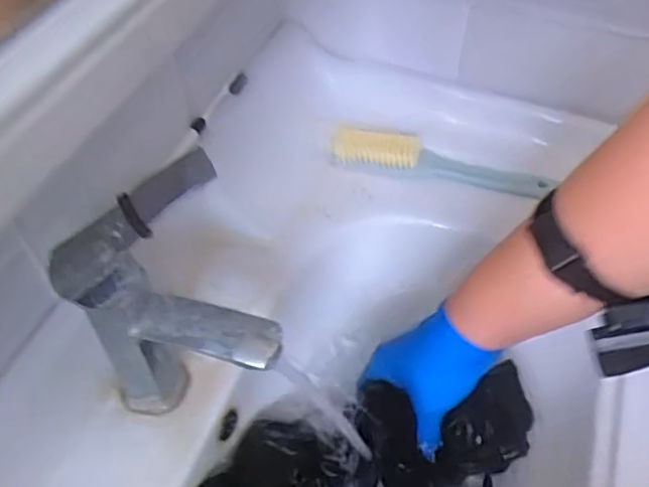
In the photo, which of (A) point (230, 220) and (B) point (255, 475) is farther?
(A) point (230, 220)

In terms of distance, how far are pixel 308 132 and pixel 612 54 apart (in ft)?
1.053

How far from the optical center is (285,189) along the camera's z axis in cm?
67.0

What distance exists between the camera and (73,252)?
0.400 meters

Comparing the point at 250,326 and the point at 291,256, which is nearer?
the point at 250,326

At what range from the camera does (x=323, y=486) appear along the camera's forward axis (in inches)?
22.08

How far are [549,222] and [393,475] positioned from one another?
0.826 feet

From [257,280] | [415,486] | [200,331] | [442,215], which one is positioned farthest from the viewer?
[442,215]

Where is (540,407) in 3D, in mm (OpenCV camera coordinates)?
(200, 152, 606)

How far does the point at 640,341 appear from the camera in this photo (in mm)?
417

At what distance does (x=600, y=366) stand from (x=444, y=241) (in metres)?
0.268

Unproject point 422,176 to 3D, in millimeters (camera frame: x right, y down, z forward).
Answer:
(106, -72, 706)

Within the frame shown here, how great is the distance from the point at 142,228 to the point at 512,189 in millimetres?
436

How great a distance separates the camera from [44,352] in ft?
1.639

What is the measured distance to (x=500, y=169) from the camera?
70.4cm

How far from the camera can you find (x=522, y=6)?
63.5cm

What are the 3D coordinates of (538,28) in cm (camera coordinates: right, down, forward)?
(21.3, -21.4, 65.1)

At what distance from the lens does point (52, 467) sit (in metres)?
0.492

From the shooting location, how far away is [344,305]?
26.39 inches

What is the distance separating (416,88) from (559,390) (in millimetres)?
354

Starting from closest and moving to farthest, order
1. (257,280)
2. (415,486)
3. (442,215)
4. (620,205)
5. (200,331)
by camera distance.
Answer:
(620,205) → (200,331) → (415,486) → (257,280) → (442,215)

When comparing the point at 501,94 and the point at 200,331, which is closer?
the point at 200,331

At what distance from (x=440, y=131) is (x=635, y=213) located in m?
0.359
